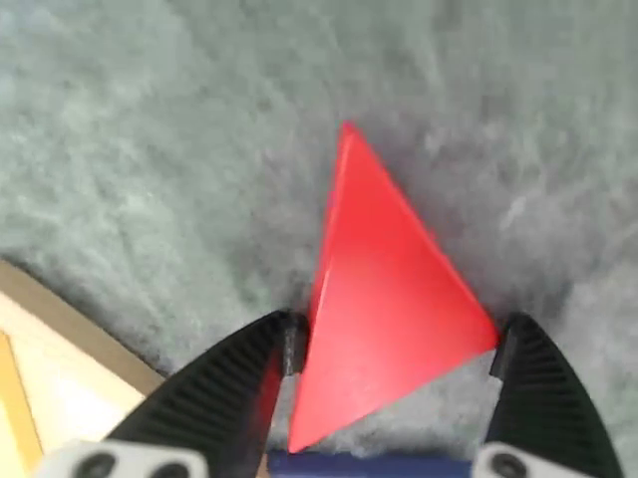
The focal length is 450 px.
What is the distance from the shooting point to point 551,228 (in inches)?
4.01

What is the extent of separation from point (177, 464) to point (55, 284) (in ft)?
0.210

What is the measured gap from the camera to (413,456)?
0.144 metres

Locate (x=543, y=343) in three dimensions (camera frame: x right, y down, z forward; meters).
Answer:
(0.051, 0.024, 0.101)

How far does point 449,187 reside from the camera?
0.320ft

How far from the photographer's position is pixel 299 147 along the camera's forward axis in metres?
0.094

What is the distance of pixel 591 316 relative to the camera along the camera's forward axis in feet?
0.374

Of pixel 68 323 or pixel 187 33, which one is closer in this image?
pixel 187 33

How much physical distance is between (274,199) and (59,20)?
0.052 meters

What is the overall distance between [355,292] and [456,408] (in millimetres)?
57

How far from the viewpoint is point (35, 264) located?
11.0 cm

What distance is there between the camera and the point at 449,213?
10.1cm

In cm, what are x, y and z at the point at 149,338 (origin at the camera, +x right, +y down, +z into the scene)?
(-4.4, 2.8, 12.1)

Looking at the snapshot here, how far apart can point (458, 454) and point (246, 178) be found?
11.1 centimetres

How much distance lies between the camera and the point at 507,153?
0.306ft

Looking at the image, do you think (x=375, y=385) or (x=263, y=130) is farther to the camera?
(x=375, y=385)
